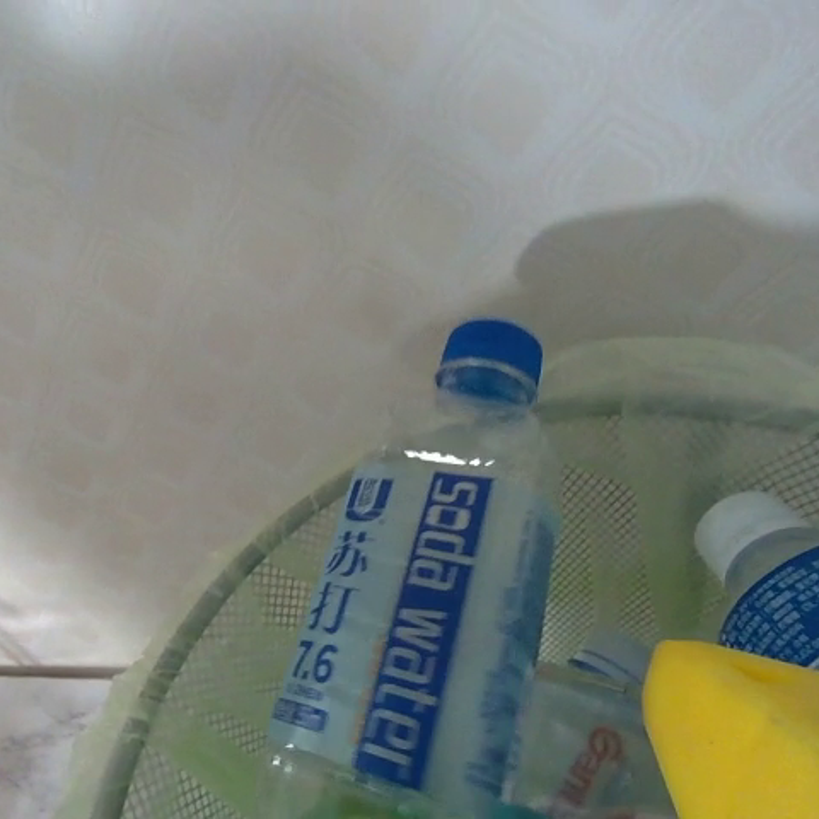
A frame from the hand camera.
With equal real widths, which would appear wider in the image: the blue cap at (505, 333) or the blue-labelled bottle at (400, 700)?
Answer: the blue-labelled bottle
If the gripper and the blue cap at (505, 333) were listed in the camera's left-to-right order, would the blue cap at (505, 333) come last?
Answer: yes
